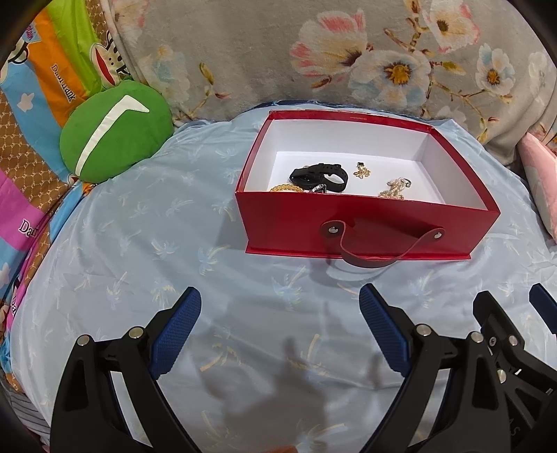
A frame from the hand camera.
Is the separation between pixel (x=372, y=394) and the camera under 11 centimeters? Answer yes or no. No
